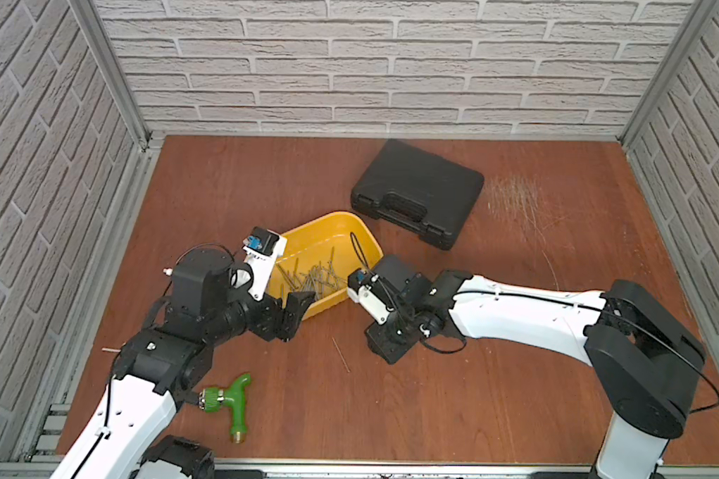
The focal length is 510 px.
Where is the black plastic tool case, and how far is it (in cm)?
(434, 196), 104.3 cm
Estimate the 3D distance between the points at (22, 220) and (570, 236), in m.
1.01
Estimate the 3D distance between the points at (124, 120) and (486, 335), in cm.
97.2
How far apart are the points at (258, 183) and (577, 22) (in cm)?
75.1
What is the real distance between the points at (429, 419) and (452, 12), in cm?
75.6
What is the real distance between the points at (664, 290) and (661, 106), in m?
0.42
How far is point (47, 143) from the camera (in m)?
0.89
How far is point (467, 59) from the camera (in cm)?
110.4
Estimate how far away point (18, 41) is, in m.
0.81
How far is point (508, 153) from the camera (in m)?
1.21
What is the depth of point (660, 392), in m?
0.47
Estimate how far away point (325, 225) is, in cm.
99.6
